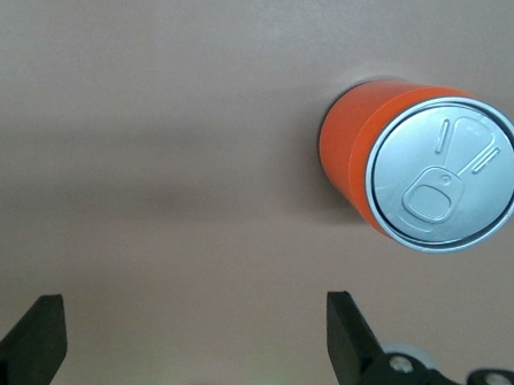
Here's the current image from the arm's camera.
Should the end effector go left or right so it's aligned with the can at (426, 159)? Pretty sure it's right.
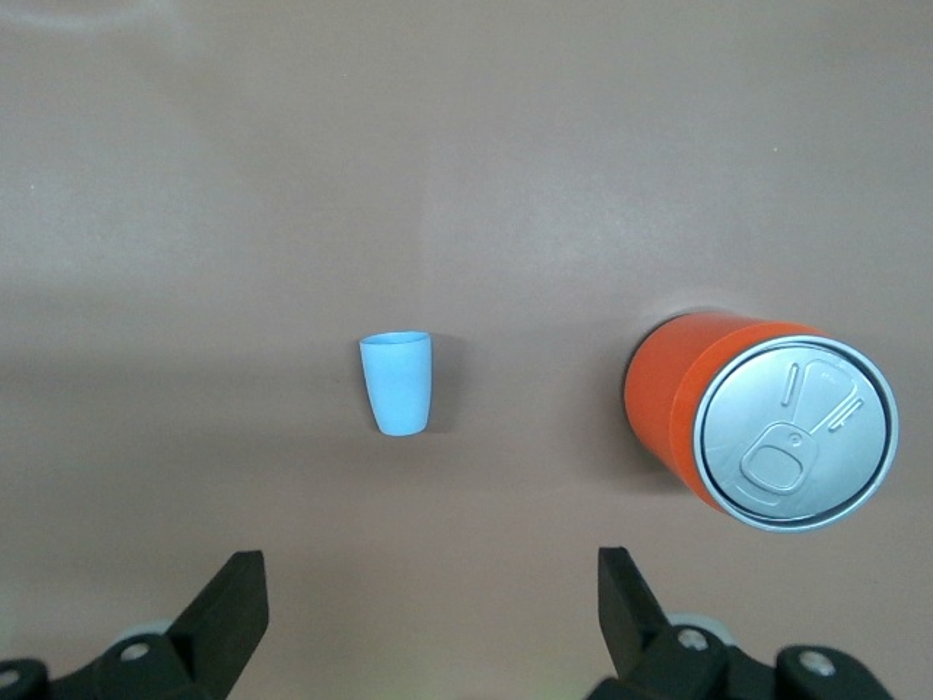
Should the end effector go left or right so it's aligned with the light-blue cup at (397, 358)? Pretty sure it's left.
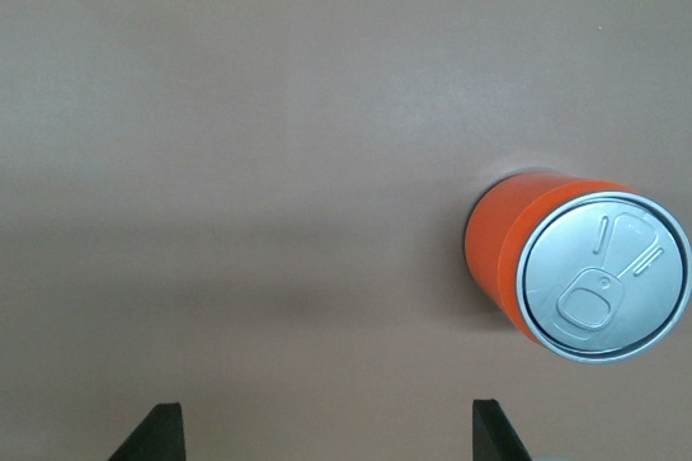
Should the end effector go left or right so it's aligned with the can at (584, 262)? Pretty sure it's right.
